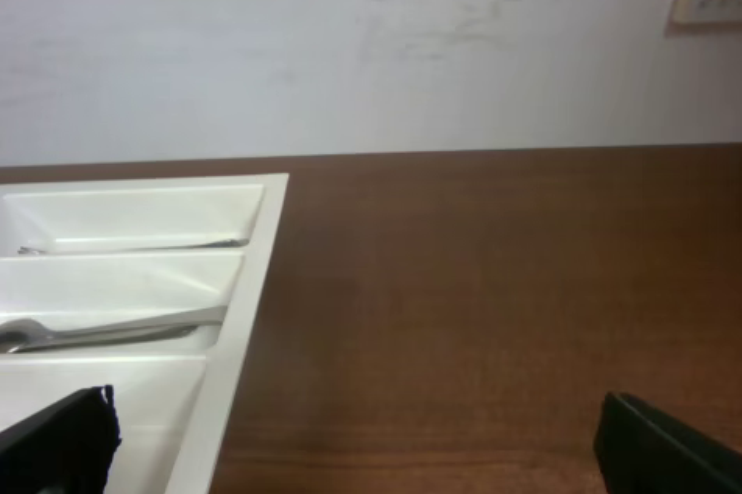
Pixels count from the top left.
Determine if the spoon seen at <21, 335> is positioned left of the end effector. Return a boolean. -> True
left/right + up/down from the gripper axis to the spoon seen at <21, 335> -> Left 0.241 metres and down 0.149 metres.
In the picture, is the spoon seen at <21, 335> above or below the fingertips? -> Above.
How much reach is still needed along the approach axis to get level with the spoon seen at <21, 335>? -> Approx. 0.225 metres.
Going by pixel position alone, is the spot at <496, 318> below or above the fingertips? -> Above.
